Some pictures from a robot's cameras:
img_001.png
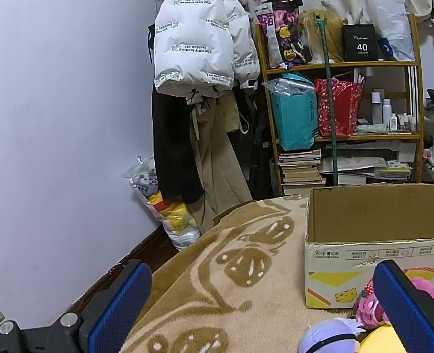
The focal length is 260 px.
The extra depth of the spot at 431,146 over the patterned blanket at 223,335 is 60.7 centimeters.
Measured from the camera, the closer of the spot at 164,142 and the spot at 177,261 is the spot at 177,261.
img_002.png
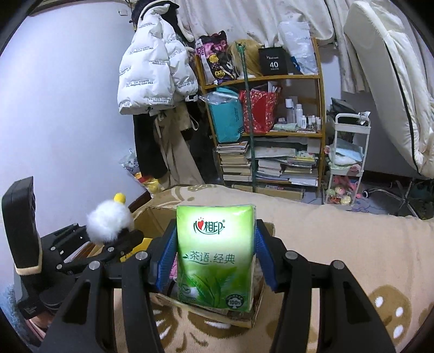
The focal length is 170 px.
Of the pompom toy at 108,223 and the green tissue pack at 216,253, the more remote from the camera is the pompom toy.
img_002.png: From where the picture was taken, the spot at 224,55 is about 78.1 centimeters away.
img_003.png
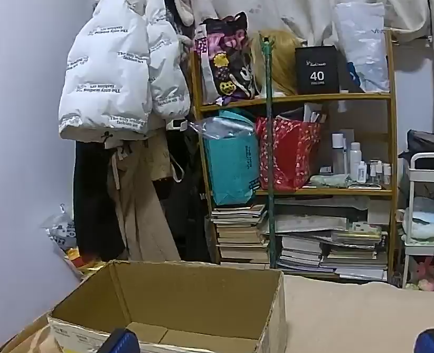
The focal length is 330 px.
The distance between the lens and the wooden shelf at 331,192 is 105.9 centimeters.
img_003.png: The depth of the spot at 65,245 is 118.8 centimeters.
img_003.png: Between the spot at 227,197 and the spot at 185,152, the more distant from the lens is the spot at 185,152.
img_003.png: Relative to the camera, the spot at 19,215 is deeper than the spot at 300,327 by 73.4 centimeters.
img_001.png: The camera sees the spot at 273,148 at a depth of 118.4 centimeters.
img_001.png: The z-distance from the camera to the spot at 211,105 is 110.7 centimeters.
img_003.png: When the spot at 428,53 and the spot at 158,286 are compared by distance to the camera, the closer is the spot at 158,286.
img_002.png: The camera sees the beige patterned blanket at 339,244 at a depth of 26.5 centimeters.
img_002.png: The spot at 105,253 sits 12.2 centimeters from the camera.
